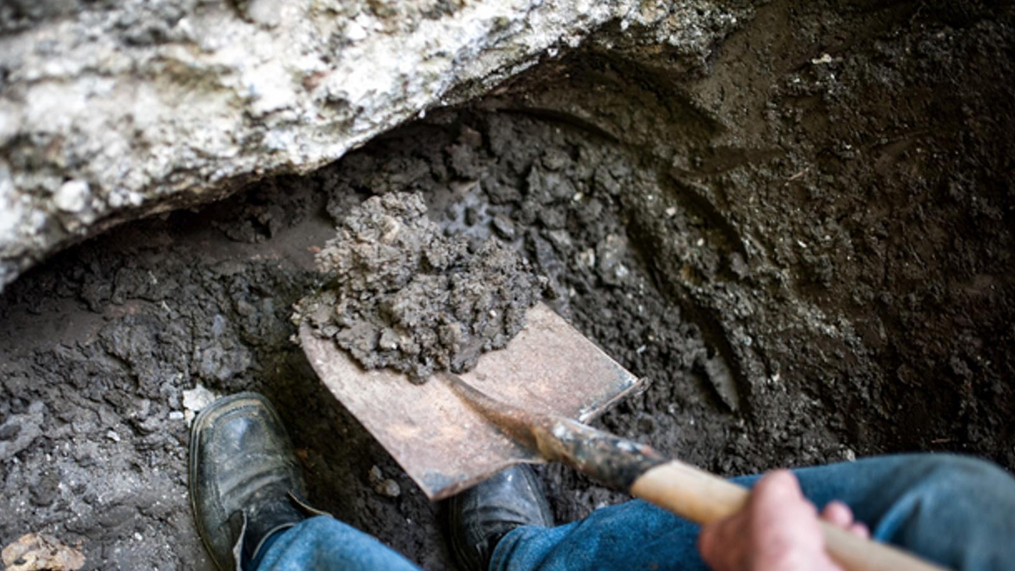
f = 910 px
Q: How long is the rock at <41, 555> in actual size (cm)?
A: 7.2 cm
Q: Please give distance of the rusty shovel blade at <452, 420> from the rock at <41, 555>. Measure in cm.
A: 37.6 cm
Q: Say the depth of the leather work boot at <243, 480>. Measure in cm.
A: 83.3 cm
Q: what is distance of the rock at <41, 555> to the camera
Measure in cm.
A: 79.1 cm
